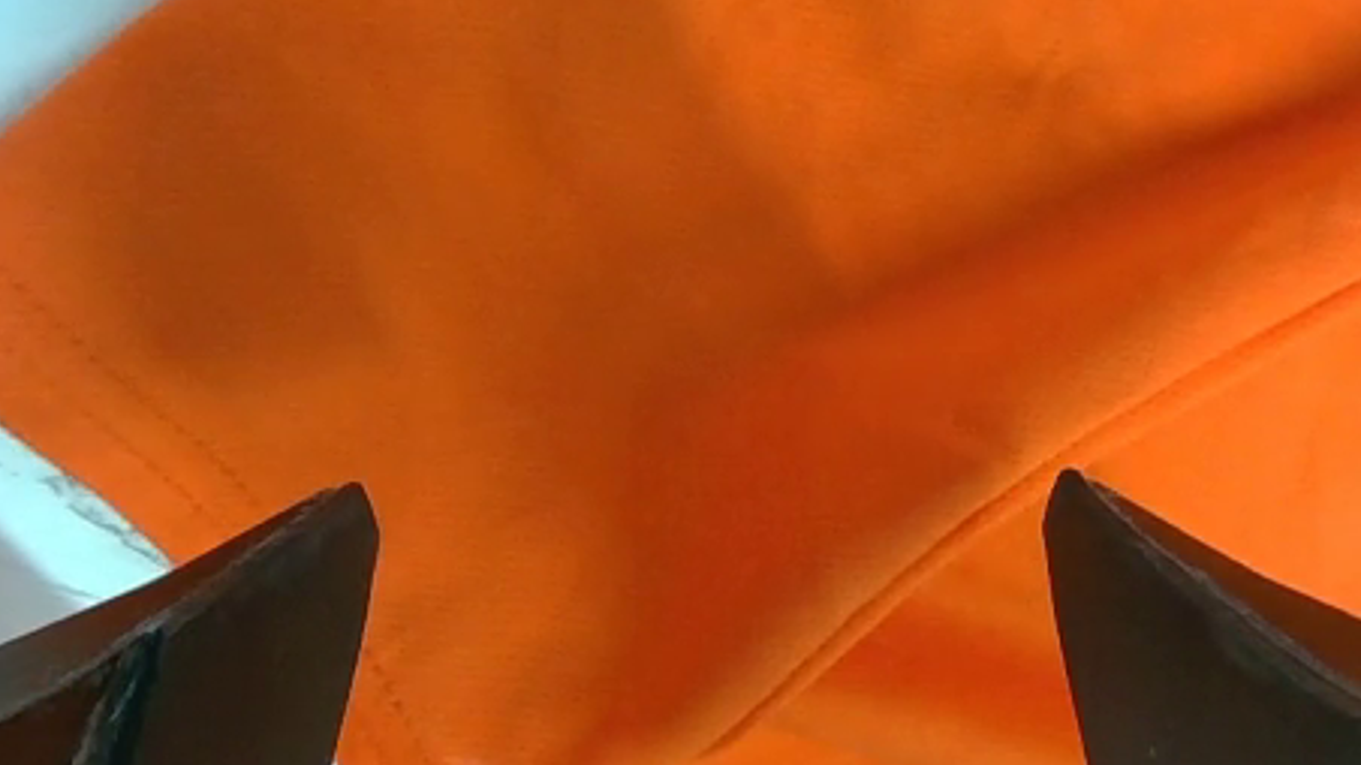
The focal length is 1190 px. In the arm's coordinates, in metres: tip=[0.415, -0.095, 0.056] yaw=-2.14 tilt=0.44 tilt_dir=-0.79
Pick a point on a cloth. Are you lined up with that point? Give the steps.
Cloth: pixel (928, 76)
Spot straight below the gripper: (680, 368)
Offset right in the image ≈ 0.037 m
Offset up in the image ≈ 0.045 m
Image right, in the arm's axes = (cos(yaw), sin(yaw)) = (cos(-2.14), sin(-2.14)) = (-0.539, -0.842)
Image up, in the arm's axes = (-sin(yaw), cos(yaw)) = (0.842, -0.539)
Move = offset right × image right + offset up × image up = 0.037 × (-0.539, -0.842) + 0.045 × (0.842, -0.539) = (0.018, -0.055) m
Target = tip + move = (0.415, -0.095) + (0.018, -0.055) = (0.433, -0.150) m
Length of the move = √(0.018² + (-0.055)²) = 0.058 m
Lined up (within 0.02 m)? 0.058 ≥ 0.02, so no
